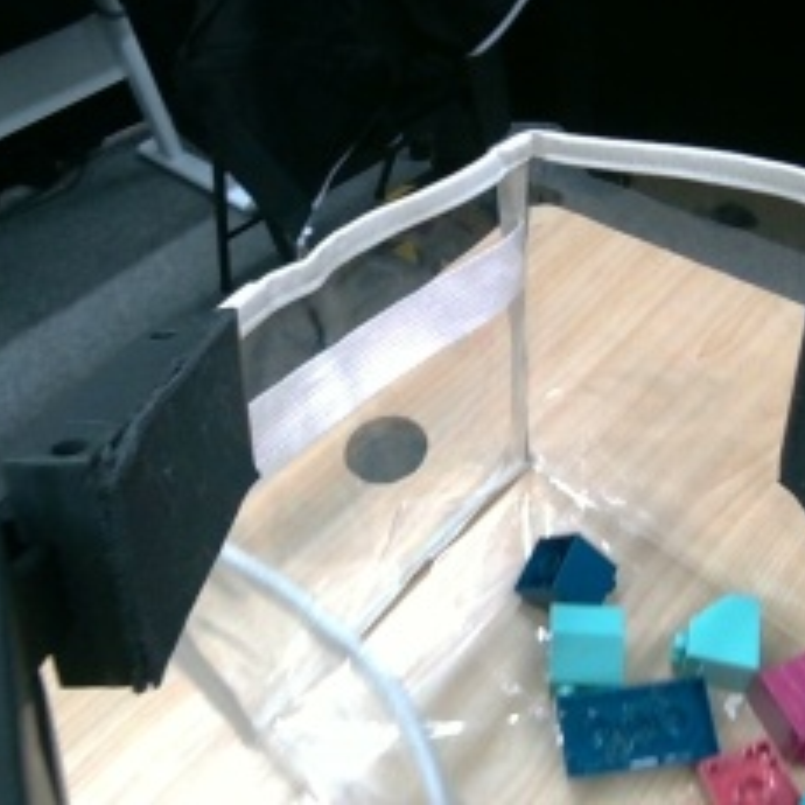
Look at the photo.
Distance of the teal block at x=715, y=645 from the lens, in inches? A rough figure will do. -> 12
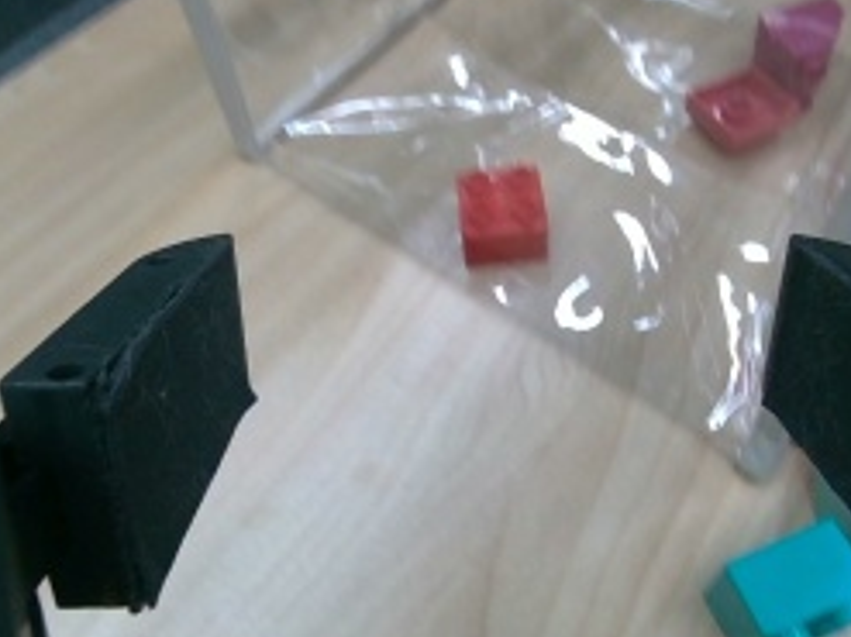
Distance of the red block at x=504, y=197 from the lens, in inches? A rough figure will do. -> 11
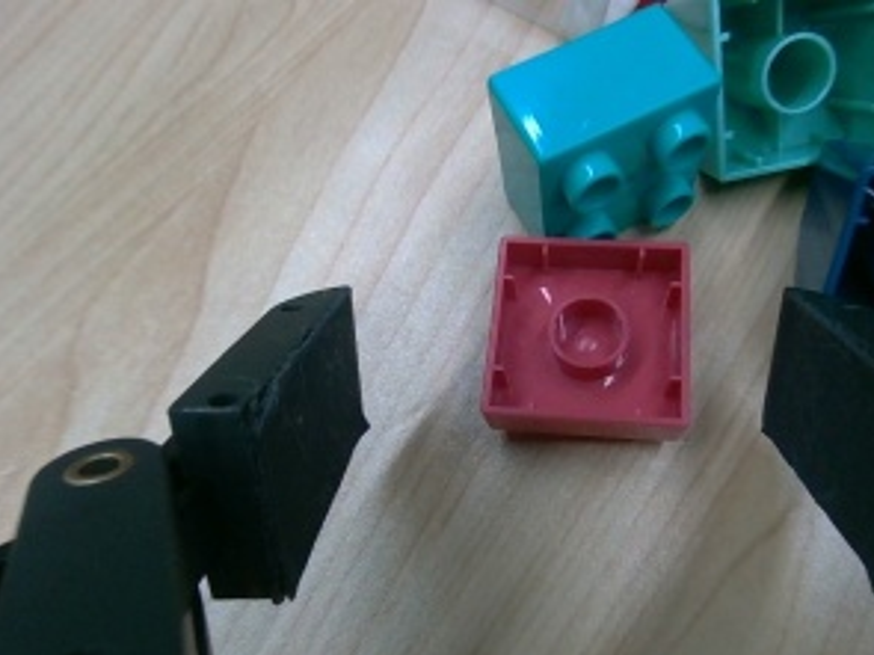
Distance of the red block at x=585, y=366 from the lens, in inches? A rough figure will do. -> 4
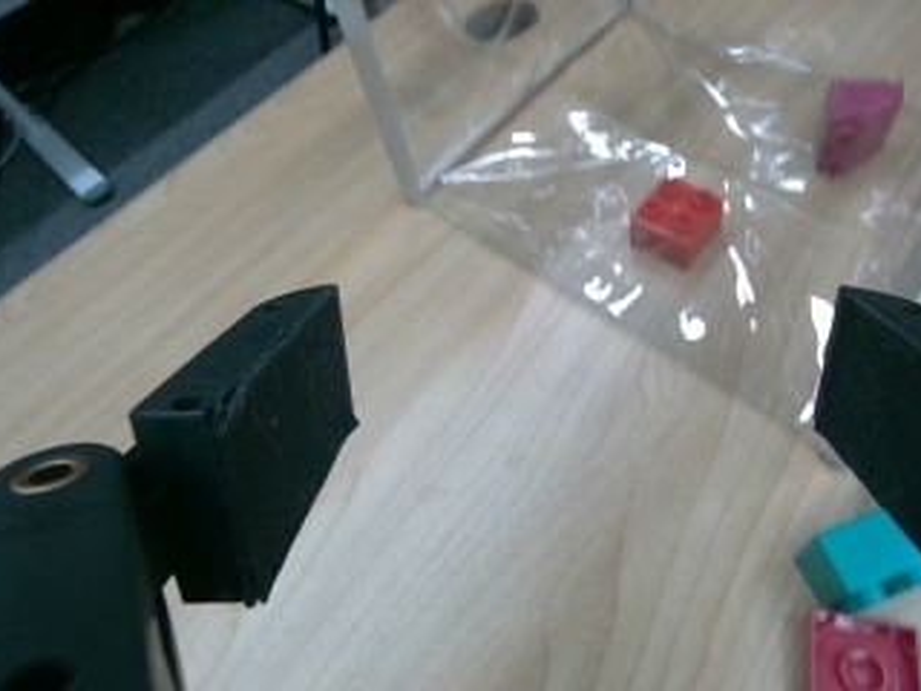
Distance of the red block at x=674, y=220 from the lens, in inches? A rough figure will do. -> 11
